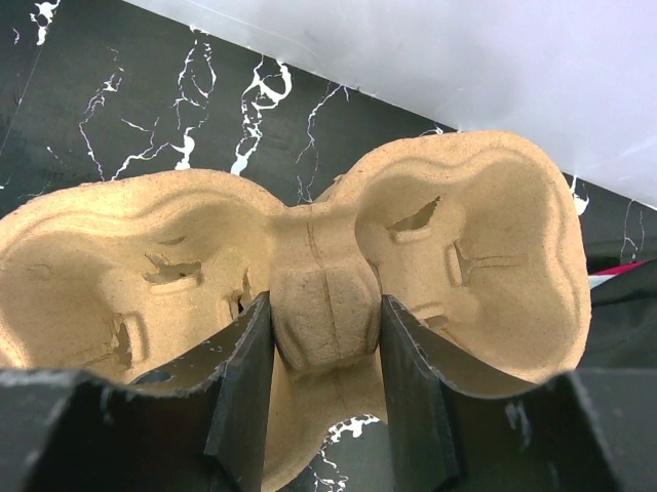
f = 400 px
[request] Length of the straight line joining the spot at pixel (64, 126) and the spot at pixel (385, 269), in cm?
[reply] ~20.4 cm
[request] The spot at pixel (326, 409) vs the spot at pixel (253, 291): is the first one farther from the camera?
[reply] no
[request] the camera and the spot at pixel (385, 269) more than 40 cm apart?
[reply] no
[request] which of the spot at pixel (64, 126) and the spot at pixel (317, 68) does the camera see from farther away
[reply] the spot at pixel (317, 68)
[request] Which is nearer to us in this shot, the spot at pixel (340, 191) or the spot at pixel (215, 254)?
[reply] the spot at pixel (340, 191)
